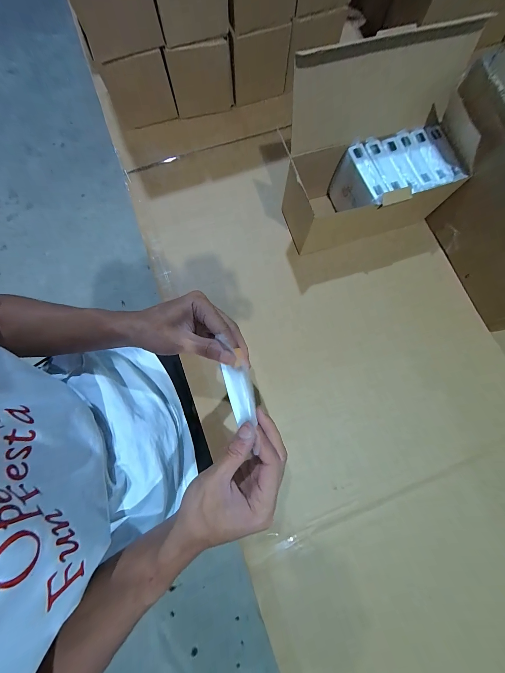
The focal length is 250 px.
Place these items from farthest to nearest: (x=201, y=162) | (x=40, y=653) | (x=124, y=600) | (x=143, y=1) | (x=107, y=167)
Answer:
(x=107, y=167)
(x=201, y=162)
(x=143, y=1)
(x=124, y=600)
(x=40, y=653)

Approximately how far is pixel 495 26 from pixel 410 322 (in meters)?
0.48

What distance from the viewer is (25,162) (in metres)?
1.29

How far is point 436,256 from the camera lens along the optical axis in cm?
37.7

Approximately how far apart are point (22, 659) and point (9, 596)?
2.07 inches

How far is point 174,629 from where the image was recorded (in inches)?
39.69

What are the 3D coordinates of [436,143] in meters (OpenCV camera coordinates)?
(0.247, -0.260, 0.312)

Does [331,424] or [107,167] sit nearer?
[331,424]

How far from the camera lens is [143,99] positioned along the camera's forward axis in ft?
1.25

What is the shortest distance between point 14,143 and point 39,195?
1.095 ft

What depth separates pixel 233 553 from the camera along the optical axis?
3.282 feet

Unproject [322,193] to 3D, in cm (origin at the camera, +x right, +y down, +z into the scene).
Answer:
(11.4, -23.3, 38.4)

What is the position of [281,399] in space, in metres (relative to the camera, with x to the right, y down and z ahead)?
(0.042, 0.087, 0.352)

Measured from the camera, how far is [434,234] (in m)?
0.38

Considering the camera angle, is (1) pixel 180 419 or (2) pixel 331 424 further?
(1) pixel 180 419

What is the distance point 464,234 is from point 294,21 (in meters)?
0.40

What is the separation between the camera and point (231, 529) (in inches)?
8.70

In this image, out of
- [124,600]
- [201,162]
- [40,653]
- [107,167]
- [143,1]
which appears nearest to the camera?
[40,653]

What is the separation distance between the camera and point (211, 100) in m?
0.41

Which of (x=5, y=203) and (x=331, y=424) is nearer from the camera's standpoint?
(x=331, y=424)

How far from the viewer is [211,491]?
225 mm

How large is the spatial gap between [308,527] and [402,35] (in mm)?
555

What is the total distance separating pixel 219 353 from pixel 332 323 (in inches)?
7.79
